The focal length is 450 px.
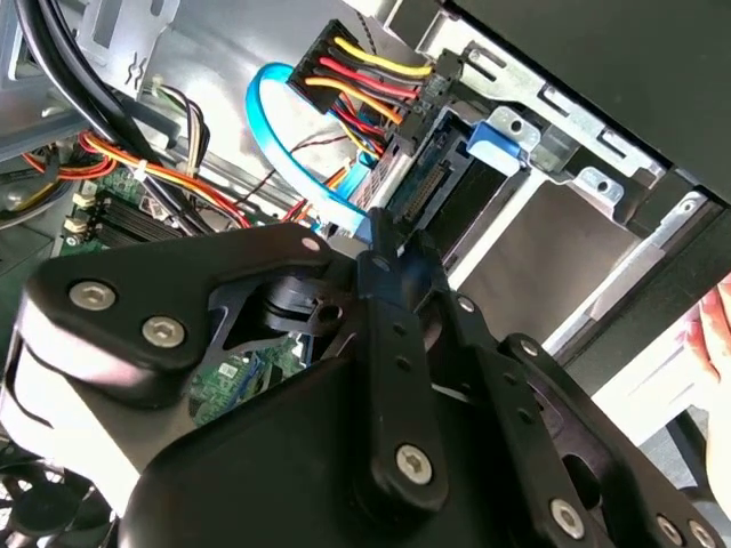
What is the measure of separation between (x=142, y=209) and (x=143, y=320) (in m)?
0.25

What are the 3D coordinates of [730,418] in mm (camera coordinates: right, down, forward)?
(307, 123, 374)

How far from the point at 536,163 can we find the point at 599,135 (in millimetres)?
22

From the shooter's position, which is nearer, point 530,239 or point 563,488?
point 563,488

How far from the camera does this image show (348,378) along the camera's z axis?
0.09 metres

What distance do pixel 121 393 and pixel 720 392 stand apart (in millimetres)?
435

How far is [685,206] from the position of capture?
13.8cm

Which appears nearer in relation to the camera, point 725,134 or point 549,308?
point 725,134

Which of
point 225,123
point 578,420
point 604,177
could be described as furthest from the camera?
point 225,123

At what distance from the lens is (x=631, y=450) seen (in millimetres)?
93

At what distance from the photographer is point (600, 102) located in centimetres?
11.8

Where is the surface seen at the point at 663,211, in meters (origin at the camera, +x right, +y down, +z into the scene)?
(0.092, -0.018, 0.138)

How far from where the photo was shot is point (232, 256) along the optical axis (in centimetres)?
9.3

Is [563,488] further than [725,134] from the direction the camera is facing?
No

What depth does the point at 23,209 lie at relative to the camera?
0.29 metres

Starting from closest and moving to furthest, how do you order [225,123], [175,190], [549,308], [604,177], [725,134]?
[725,134], [604,177], [549,308], [175,190], [225,123]

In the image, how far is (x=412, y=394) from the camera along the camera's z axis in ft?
0.25

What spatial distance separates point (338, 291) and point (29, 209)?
27.6cm

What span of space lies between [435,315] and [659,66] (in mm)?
86

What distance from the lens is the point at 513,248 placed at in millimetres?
262

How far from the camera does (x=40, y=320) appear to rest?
0.210 feet

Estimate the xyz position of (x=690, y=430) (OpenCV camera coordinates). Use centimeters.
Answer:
(56.2, 27.5, 76.9)

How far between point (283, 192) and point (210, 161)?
0.170 ft
